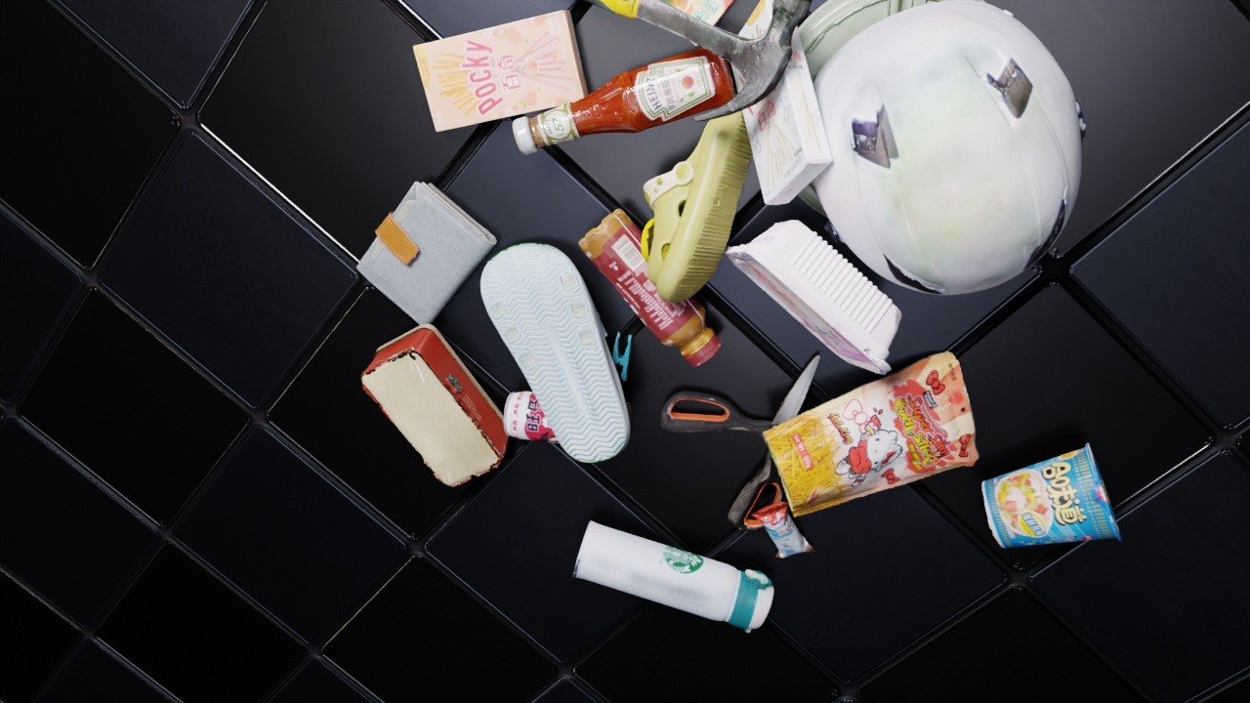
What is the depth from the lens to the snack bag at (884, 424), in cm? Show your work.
Edge pixels: (773, 463), (970, 404)
Physical span parallel to the image plane ≈ 21.1 cm
Span in the image = √((970 - 773)² + (463 - 404)²) = 206 px
Focal length ≈ 900 px
Depth = focal length · physical span / span in the image = 900 · 21.1 / 206 = 92.2 cm
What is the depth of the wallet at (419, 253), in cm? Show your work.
Edge pixels: (462, 208), (387, 298)
Physical span parallel to the image plane ≈ 12.4 cm
Span in the image = √((462 - 387)² + (298 - 208)²) = 117 px
Depth = focal length · physical span / span in the image = 900 · 12.4 / 117 = 95.4 cm
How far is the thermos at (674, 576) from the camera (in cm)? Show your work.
Edge pixels: (579, 546), (770, 607)
Physical span parallel to the image plane ≈ 23.0 cm
Span in the image = √((770 - 579)² + (607 - 546)²) = 201 px
Depth = focal length · physical span / span in the image = 900 · 23.0 / 201 = 103.0 cm
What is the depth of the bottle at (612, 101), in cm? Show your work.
Edge pixels: (514, 138), (730, 72)
Physical span parallel to the image plane ≈ 21.0 cm
Span in the image = √((730 - 514)² + (138 - 72)²) = 226 px
Depth = focal length · physical span / span in the image = 900 · 21.0 / 226 = 83.6 cm
